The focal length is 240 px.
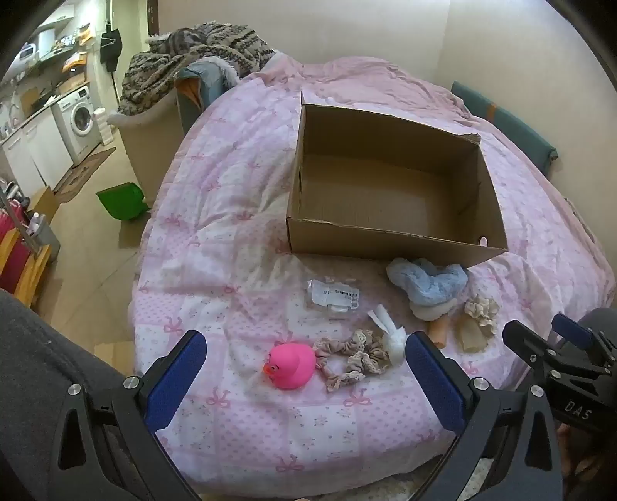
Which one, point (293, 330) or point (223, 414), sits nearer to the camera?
point (223, 414)

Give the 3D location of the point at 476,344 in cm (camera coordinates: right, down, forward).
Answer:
(20.1, 9.7, 21.5)

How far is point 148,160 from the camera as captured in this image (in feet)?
2.36

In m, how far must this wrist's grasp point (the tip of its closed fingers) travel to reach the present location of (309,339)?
0.12

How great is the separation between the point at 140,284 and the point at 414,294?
0.34m

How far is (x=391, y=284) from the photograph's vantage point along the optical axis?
0.944 feet

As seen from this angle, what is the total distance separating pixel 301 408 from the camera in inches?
7.36

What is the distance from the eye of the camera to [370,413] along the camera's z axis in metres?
0.18

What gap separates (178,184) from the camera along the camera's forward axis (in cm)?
34.4

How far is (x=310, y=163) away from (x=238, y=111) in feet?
0.91

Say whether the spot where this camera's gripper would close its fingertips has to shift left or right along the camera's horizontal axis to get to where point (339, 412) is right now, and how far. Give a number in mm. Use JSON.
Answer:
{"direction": "right", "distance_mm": 31}

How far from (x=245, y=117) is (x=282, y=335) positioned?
506 mm

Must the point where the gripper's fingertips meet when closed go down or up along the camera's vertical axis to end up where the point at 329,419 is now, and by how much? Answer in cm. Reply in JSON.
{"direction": "down", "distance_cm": 10.6}

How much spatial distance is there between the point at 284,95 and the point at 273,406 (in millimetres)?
896

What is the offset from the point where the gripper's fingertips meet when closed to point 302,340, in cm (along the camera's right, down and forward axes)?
(-0.3, 4.6, 10.7)

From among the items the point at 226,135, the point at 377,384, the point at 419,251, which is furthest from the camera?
the point at 226,135

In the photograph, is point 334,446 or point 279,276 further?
point 279,276

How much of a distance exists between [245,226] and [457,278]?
10.89 inches

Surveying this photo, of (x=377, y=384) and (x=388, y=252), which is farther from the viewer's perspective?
(x=388, y=252)

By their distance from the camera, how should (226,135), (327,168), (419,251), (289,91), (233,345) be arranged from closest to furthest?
(233,345)
(419,251)
(327,168)
(226,135)
(289,91)

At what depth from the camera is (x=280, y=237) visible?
0.32m

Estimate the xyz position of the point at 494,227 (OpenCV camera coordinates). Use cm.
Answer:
(26.4, -4.9, 25.4)

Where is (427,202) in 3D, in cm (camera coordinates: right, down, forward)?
(20.2, -10.0, 35.1)

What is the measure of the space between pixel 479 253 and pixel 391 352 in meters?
0.17

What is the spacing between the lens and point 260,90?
620mm

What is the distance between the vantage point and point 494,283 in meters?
0.29

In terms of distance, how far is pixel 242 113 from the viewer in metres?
0.48
